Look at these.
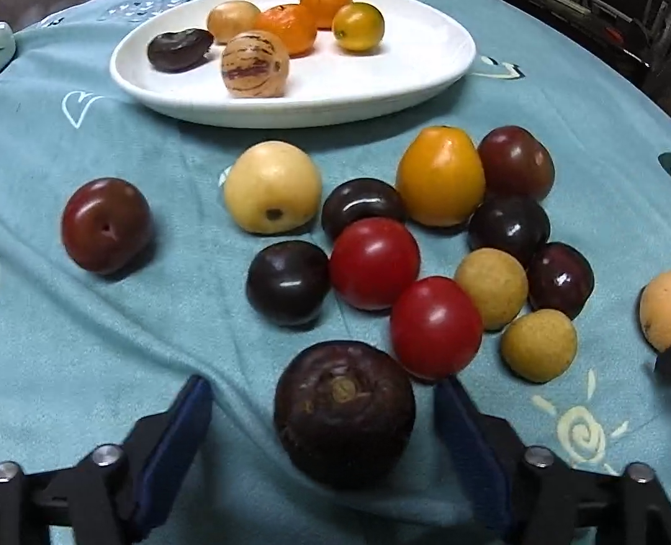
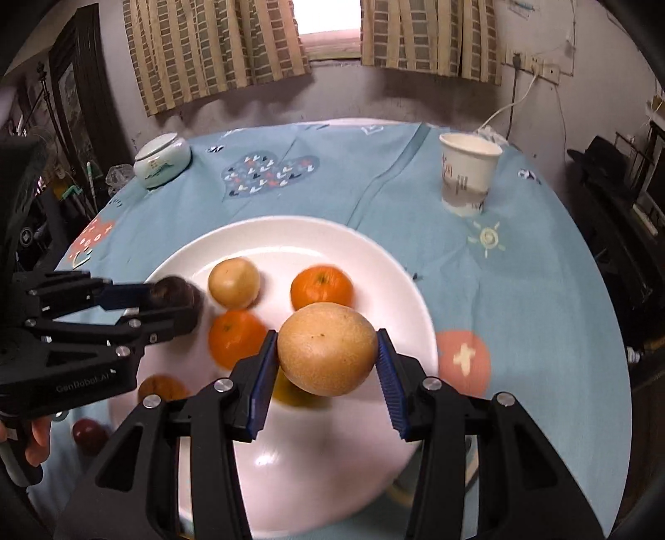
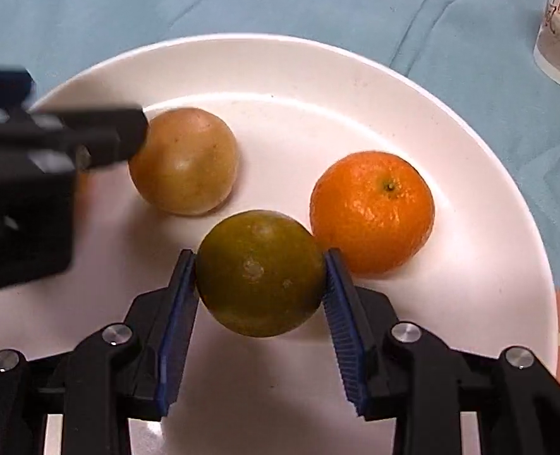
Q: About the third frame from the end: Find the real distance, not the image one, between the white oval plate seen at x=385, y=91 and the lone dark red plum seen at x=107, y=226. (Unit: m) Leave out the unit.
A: 0.134
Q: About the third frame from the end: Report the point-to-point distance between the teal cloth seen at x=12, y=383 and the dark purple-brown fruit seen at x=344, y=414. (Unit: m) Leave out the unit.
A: 0.135
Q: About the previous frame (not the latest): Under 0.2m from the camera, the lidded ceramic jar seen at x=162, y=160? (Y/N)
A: N
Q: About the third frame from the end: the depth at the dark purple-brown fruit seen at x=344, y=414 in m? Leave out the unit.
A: 0.097
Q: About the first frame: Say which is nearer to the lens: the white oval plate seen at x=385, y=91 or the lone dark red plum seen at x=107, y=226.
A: lone dark red plum
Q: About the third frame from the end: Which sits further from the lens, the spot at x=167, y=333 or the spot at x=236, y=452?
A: spot at x=167, y=333
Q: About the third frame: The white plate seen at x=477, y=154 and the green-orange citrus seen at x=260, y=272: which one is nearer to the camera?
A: green-orange citrus
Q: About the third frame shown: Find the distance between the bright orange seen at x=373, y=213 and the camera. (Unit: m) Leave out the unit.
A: 0.126
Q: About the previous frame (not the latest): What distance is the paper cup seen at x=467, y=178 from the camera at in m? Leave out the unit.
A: 0.225
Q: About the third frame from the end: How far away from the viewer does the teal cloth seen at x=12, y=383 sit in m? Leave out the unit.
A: 0.110
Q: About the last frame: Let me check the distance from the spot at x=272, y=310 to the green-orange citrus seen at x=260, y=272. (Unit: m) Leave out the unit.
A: 0.011
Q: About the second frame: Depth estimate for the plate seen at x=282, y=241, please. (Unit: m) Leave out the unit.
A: 0.235
